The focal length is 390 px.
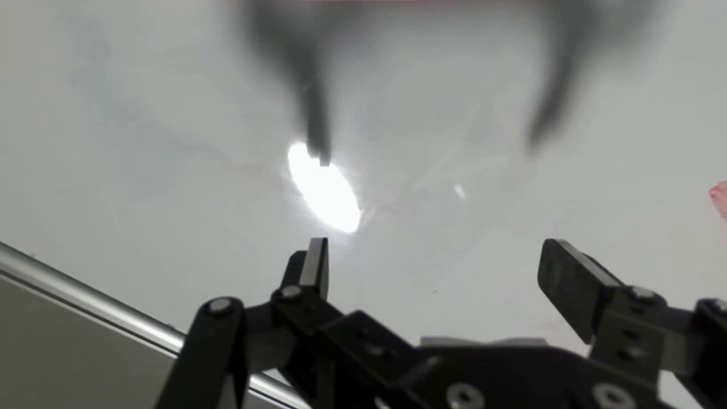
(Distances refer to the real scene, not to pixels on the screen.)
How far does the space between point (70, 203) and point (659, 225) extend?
1.009 feet

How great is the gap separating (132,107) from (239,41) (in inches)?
2.14

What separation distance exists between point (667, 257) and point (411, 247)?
0.16 m

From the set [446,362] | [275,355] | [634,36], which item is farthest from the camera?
[634,36]

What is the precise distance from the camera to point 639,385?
0.241ft

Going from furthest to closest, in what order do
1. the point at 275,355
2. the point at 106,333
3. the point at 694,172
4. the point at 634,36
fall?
the point at 106,333, the point at 694,172, the point at 634,36, the point at 275,355

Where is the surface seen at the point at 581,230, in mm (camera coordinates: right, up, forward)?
(125, -15, 217)

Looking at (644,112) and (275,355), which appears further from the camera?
(644,112)

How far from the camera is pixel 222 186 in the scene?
0.611 feet

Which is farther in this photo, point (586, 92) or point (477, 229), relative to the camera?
point (477, 229)

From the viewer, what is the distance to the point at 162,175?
0.592 feet

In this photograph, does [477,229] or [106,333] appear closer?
[477,229]

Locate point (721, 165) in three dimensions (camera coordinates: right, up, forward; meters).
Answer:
(0.182, 0.019, 0.194)

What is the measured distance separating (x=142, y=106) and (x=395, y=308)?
17.9 centimetres

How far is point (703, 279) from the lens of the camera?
0.25 meters

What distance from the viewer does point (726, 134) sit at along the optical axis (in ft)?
0.60

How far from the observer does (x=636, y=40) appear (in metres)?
0.16

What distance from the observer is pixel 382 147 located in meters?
0.18

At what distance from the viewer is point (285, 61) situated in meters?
0.15

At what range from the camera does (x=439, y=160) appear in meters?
0.19

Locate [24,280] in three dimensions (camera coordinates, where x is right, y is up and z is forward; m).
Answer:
(-0.177, -0.041, 0.207)

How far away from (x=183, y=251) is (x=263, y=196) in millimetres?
58

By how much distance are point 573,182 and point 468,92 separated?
7.8 cm
